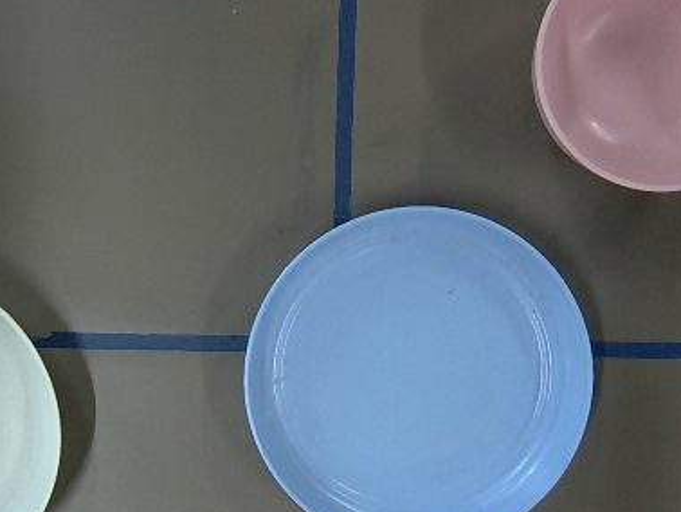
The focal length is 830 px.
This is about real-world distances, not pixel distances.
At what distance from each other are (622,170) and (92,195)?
0.30 meters

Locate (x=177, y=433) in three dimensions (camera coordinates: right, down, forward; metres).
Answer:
(-0.099, 0.109, 0.499)

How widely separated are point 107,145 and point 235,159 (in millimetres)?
77

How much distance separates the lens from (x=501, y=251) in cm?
49.7

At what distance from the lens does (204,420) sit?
1.640 feet

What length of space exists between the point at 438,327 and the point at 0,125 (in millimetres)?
289

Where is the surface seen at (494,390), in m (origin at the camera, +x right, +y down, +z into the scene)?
(0.092, 0.081, 0.509)

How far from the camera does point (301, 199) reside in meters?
0.50

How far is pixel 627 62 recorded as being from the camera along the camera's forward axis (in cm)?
50.8

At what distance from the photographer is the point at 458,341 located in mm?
507

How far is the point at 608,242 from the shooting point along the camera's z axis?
1.698ft

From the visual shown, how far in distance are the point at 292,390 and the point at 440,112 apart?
188 millimetres

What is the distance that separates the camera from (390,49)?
50.5cm

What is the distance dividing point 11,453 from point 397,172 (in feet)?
0.94

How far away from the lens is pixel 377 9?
1.652 feet

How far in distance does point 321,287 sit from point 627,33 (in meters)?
0.23

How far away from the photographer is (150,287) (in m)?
0.50

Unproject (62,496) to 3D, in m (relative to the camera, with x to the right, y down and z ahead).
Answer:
(-0.171, 0.148, 0.493)
